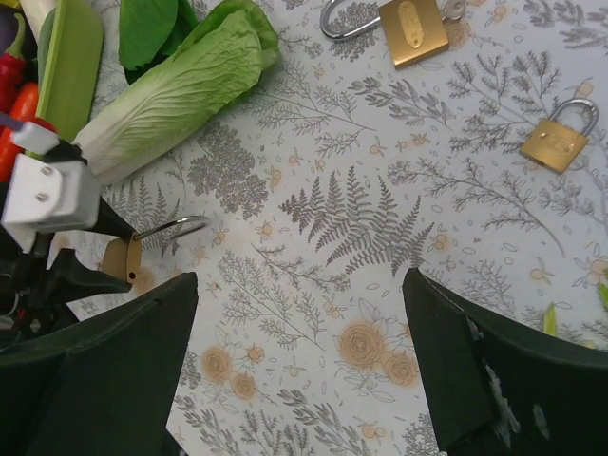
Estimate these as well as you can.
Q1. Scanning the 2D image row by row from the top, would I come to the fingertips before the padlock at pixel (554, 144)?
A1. No.

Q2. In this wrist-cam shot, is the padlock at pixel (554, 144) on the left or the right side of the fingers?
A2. It's right for the padlock at pixel (554, 144).

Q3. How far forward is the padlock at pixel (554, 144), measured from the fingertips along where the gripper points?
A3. 0.158 m more.

